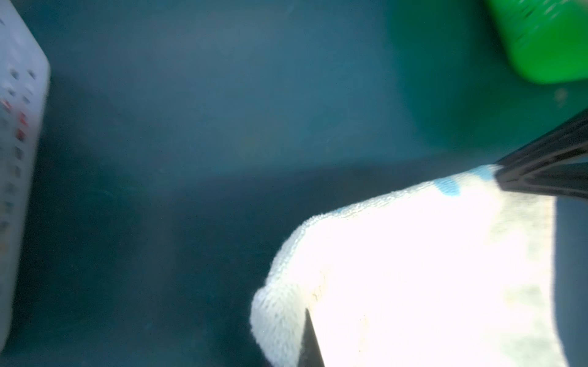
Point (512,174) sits 0.13 meters from the camera.
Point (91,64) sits 0.16 meters from the camera.
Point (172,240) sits 0.14 meters from the camera.
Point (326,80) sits 0.18 meters from the camera.
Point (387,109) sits 0.19 meters from the camera.
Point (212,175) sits 0.15 meters from the camera.
